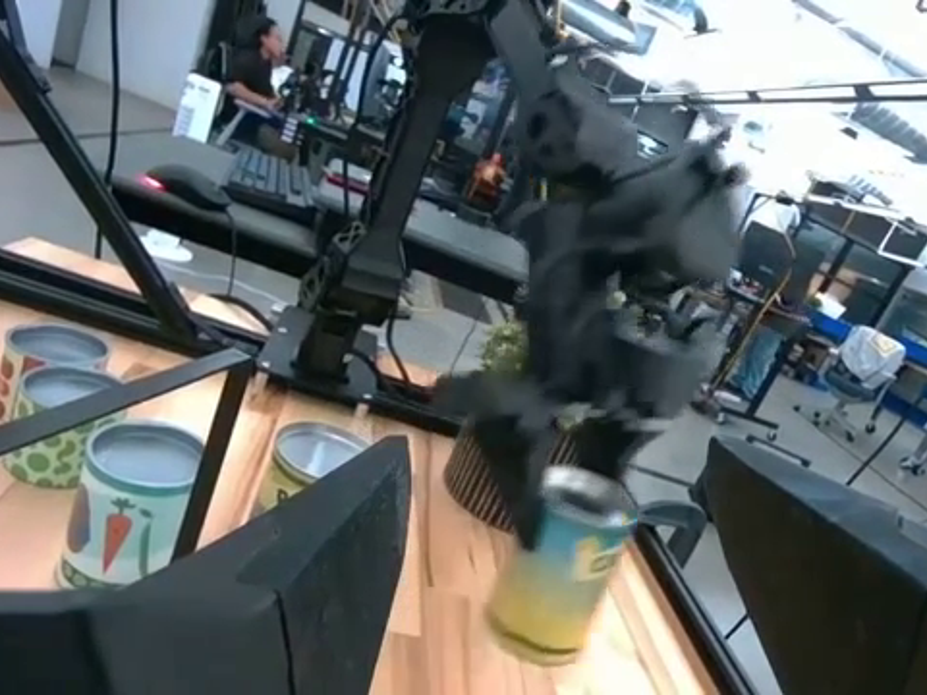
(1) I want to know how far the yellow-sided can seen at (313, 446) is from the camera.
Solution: It's roughly 0.394 meters from the lens.
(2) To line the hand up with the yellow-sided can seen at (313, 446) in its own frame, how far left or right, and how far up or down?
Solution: Move the gripper 0.134 meters to the left and 0.139 meters down.
